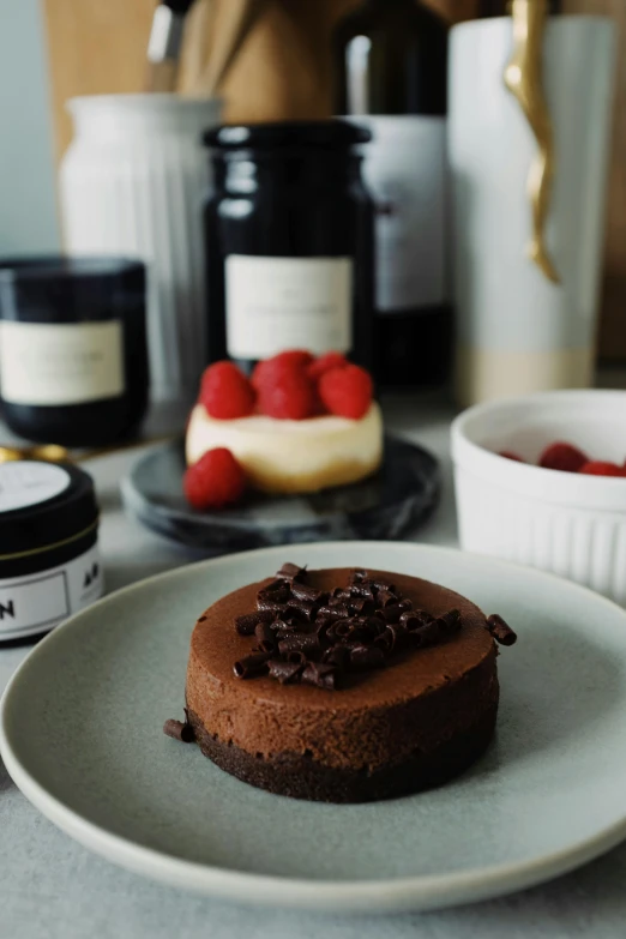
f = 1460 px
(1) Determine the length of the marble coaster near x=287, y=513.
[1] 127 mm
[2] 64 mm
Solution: 1
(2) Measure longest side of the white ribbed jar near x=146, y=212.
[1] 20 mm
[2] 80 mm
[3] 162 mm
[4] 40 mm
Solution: 3
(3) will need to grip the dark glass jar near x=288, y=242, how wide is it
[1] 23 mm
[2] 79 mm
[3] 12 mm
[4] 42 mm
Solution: 2
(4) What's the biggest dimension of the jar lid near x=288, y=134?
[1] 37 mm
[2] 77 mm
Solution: 2
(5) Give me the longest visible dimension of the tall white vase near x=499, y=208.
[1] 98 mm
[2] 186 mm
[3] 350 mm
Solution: 2
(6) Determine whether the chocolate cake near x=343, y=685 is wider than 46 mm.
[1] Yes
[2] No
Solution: 1
